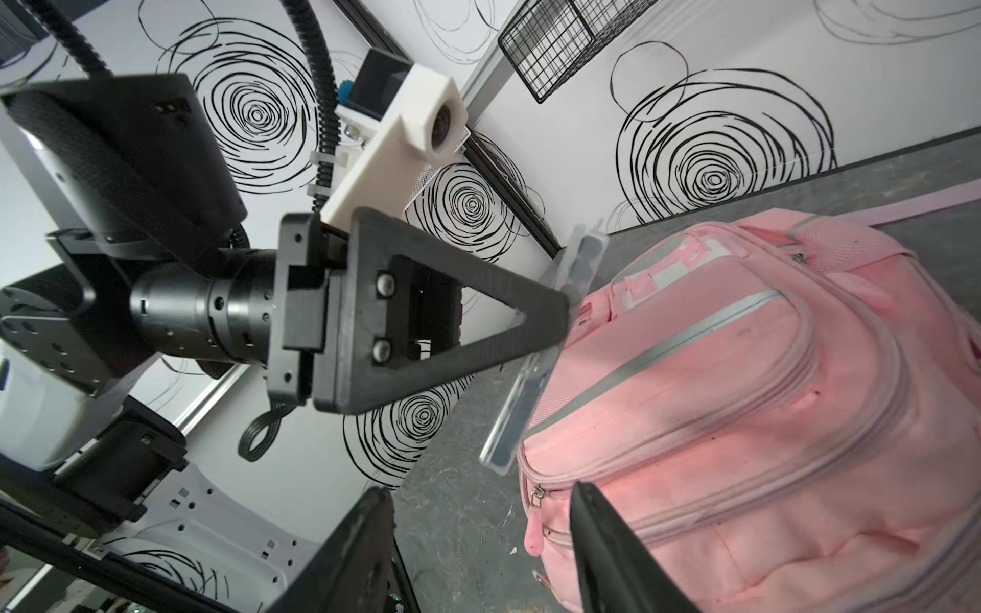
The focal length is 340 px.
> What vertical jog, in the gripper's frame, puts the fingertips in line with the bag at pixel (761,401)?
Move 40 millimeters down.
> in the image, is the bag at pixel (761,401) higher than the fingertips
Yes.
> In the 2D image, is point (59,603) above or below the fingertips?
In the 2D image, point (59,603) is below the fingertips.
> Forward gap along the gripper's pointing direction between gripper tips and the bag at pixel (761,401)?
The bag at pixel (761,401) is 81 millimeters ahead.
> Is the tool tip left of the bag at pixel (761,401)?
Yes.
